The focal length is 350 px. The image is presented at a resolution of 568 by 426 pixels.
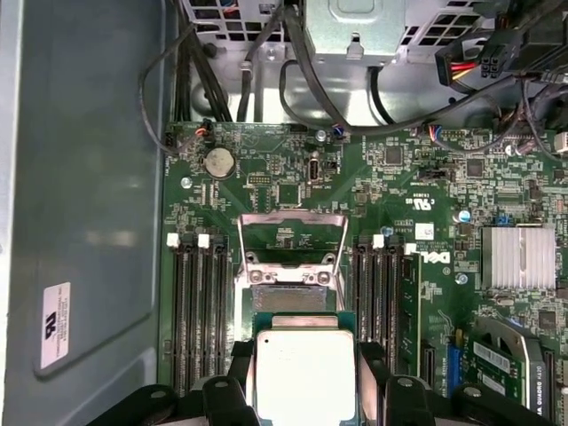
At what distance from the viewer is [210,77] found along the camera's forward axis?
0.853 feet

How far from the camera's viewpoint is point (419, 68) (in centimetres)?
26.6

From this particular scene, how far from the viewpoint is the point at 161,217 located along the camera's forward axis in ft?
0.81

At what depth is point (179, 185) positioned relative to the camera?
9.78 inches

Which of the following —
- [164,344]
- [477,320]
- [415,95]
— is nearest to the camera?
[477,320]

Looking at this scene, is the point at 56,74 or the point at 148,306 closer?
the point at 56,74

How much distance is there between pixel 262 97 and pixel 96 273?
6.73 inches

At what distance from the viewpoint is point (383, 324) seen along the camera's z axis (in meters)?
0.24

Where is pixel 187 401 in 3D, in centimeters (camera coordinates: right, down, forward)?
(-2.9, 5.5, 10.4)

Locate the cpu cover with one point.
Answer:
[292,220]

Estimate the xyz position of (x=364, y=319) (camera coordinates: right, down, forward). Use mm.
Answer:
(55, 70, 242)

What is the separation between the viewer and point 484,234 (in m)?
0.24

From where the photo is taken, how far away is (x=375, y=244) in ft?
0.75

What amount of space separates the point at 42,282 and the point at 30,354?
0.99 inches

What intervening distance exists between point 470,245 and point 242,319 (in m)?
0.17

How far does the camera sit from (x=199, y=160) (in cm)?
24.6

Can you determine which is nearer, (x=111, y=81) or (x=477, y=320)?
(x=111, y=81)

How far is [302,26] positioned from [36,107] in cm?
12.7
